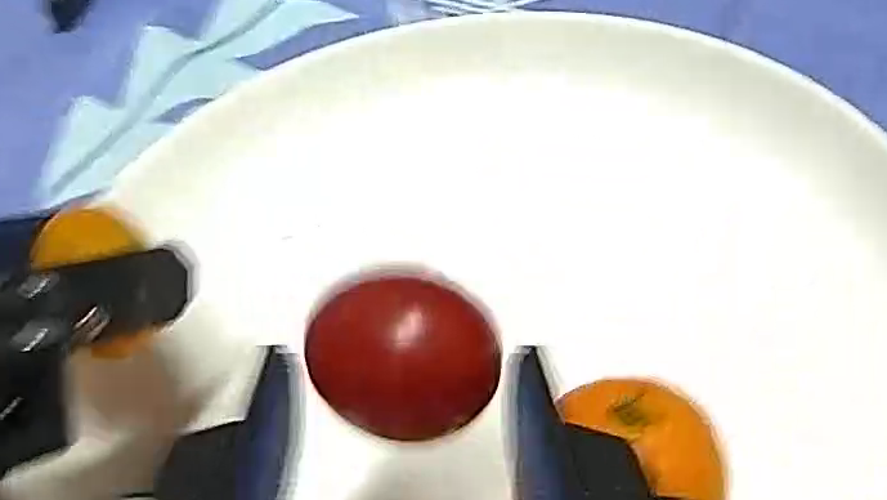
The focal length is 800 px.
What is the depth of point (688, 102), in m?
0.246
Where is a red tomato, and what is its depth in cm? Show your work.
Position in the image: (403, 352)
Opposite edges: (305, 357), (500, 357)
Span in the image = 500 - 305 = 195 px
Real span: about 2.9 cm
Distance = focal length * real span / span in the image = 800 * 2.9 / 195 = 11.9 cm
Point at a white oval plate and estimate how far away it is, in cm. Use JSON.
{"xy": [654, 201], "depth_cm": 23.5}
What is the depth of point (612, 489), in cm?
8.4
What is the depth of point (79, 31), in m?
0.397
